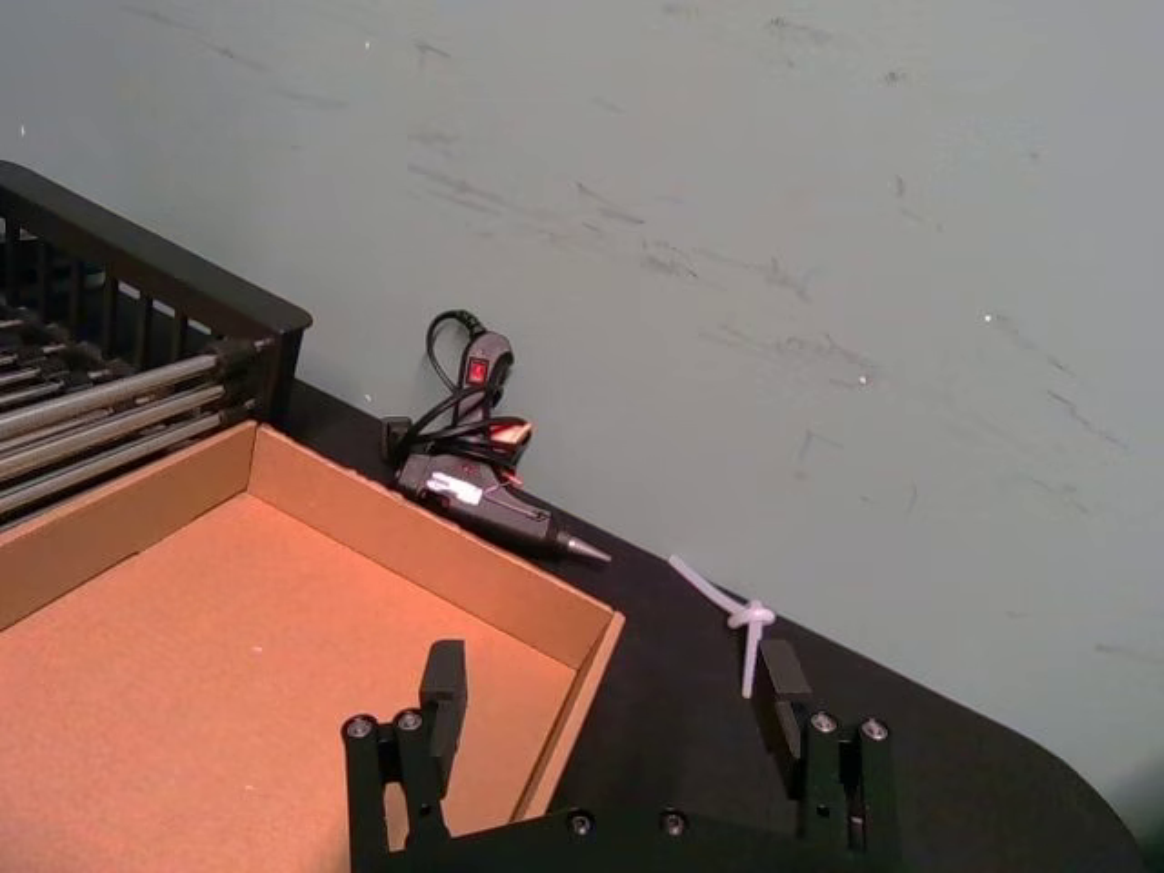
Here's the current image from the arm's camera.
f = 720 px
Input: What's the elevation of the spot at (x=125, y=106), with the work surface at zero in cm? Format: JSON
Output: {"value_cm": 11.9}
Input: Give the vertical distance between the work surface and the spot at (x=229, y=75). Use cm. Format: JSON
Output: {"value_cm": 16.3}
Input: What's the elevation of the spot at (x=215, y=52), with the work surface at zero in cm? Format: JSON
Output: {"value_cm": 17.2}
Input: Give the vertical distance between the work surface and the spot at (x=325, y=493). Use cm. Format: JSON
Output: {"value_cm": 2.4}
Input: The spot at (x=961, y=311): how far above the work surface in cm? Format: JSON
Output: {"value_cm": 19.9}
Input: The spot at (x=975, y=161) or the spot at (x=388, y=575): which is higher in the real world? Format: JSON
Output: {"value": "spot at (x=975, y=161)"}
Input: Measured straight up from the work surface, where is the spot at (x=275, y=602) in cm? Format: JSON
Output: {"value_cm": 0.0}
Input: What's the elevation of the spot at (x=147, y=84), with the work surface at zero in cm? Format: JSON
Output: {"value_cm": 13.8}
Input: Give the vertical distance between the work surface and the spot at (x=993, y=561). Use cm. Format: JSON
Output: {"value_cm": 9.0}
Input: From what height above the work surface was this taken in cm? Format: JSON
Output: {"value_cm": 23.8}
